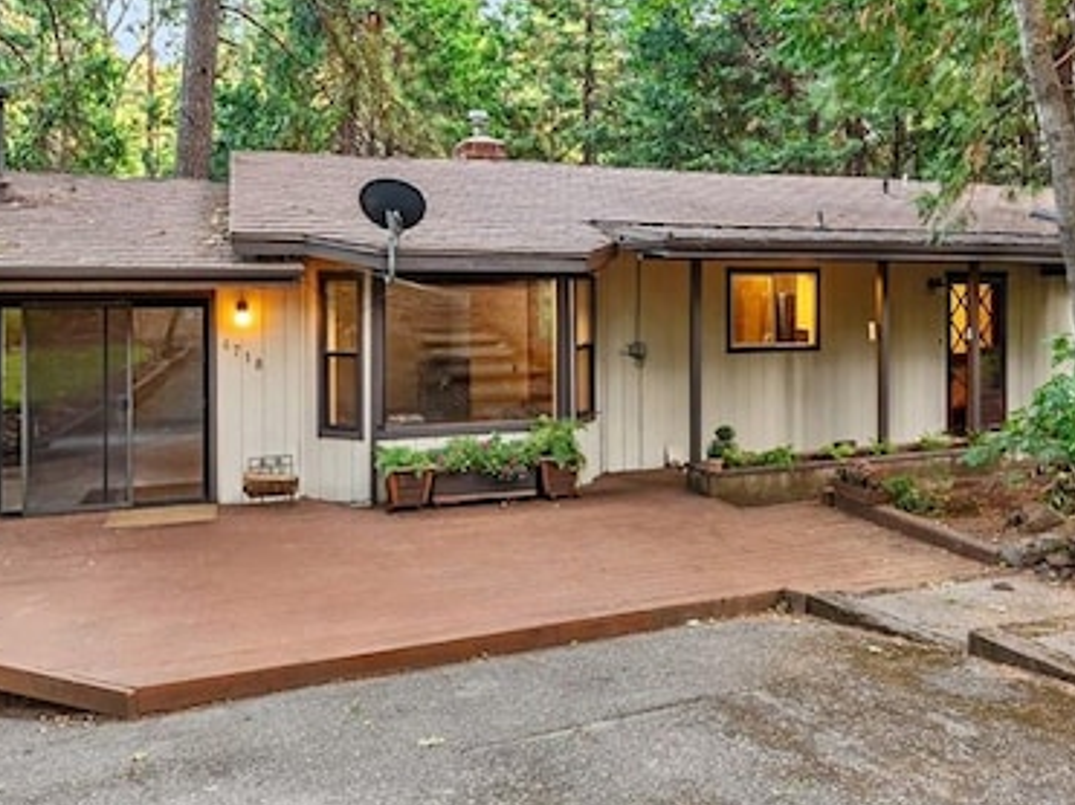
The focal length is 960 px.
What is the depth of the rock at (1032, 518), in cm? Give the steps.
Opposite edges: (1007, 521), (1064, 521)
Actual span ≈ 38.6 cm
Span in the image = 1064 − 1007 = 57 px
Distance from the camera = focal length × actual span / span in the image = 960 × 38.6 / 57 = 650.1 cm
